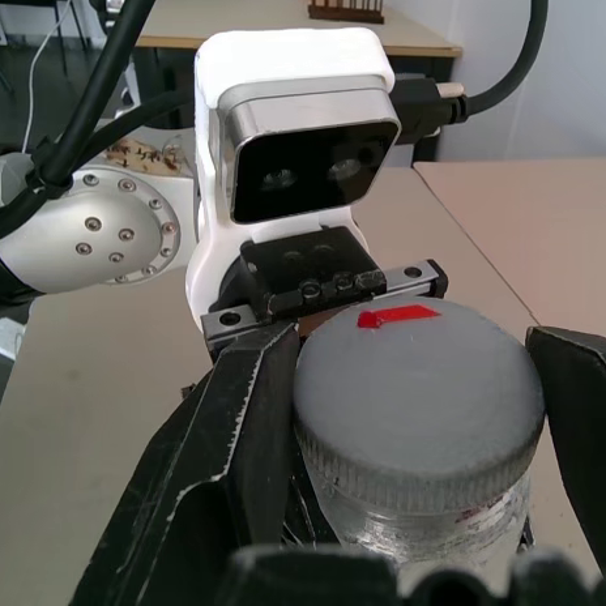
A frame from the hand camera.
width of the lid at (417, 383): 4.3 cm
